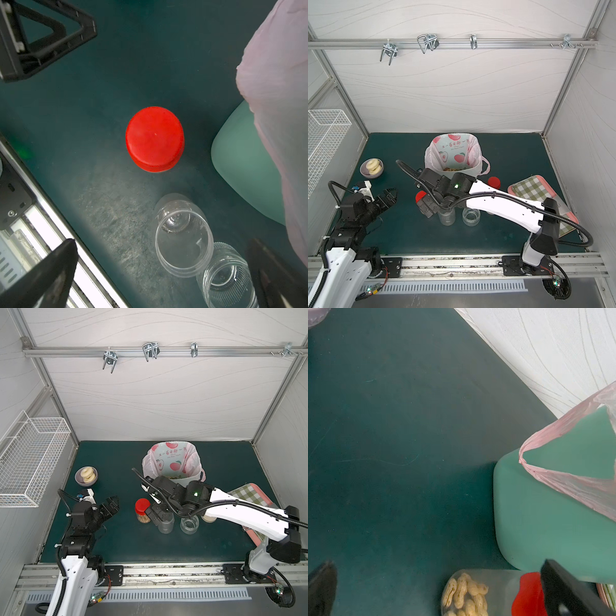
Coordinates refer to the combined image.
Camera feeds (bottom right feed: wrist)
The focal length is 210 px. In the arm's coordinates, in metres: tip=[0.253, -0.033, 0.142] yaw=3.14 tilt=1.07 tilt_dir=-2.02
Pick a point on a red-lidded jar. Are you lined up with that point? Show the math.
Red-lidded jar: at (529, 609)
Spot straight below the gripper: (346, 569)
Offset right in the image ≈ 0.102 m
Offset up in the image ≈ -0.025 m
Image right, in the arm's axes = (cos(yaw), sin(yaw)) = (cos(3.14), sin(3.14)) = (-1.000, 0.002)
Image up, in the arm's axes = (-sin(yaw), cos(yaw)) = (-0.002, -1.000)
Move = offset right × image right + offset up × image up = 0.102 × (-1.000, 0.002) + (-0.025) × (-0.002, -1.000) = (-0.102, 0.025) m
Goal = tip + move = (0.253, -0.033) + (-0.102, 0.025) = (0.151, -0.008) m
Length of the move = √((-0.102)² + 0.025²) = 0.105 m
Lined up (within 0.02 m)? 0.105 ≥ 0.02, so no
